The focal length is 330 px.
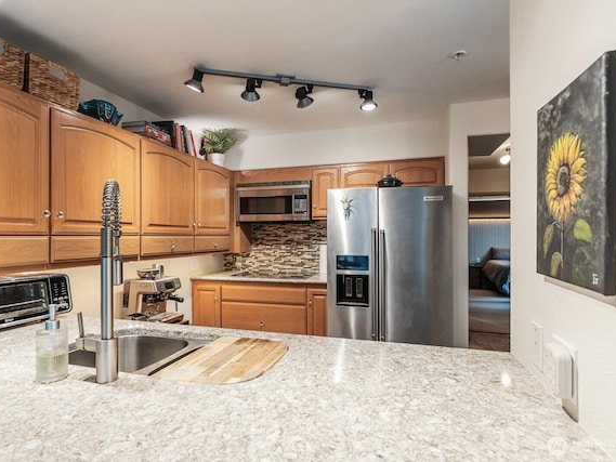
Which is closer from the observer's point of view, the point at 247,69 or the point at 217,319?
the point at 247,69

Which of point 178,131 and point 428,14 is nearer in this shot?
point 428,14

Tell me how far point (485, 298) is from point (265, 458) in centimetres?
461

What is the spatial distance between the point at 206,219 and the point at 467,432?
8.79 feet

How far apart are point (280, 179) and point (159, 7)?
206 centimetres

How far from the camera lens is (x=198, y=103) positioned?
2668 millimetres

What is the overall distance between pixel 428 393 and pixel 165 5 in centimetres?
188

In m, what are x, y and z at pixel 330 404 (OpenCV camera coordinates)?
(0.05, 0.41, 0.79)

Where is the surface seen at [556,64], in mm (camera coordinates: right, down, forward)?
(590, -396, 803)

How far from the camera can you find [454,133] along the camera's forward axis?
111 inches

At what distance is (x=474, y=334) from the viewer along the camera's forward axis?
400 centimetres

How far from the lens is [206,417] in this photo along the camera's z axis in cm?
73

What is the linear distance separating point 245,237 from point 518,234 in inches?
115

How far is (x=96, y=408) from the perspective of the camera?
770 millimetres

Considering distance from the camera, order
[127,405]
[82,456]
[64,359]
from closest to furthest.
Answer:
[82,456], [127,405], [64,359]

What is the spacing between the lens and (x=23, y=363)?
106cm

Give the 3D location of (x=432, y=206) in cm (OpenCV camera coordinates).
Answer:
(97, -19, 261)

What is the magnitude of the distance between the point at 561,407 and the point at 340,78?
2.12 meters

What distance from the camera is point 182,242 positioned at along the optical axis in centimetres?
262

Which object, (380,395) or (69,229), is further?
(69,229)

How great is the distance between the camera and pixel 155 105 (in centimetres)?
271

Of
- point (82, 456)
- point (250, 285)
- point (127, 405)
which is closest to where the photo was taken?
point (82, 456)

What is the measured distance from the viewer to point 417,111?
2949 millimetres
